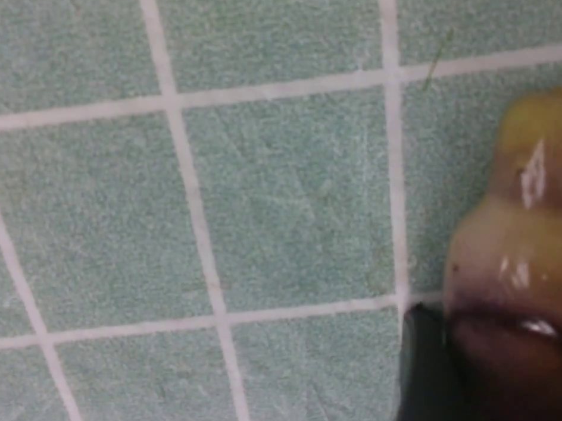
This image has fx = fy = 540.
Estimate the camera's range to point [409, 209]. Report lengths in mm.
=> Somewhere near 109 mm.
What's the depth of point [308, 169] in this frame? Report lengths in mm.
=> That's 106 mm.
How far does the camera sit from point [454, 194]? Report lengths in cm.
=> I'd say 10.8 cm.
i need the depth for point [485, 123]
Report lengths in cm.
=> Its depth is about 10.2 cm.
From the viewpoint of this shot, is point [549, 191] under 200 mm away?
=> Yes
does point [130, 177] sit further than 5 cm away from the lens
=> Yes
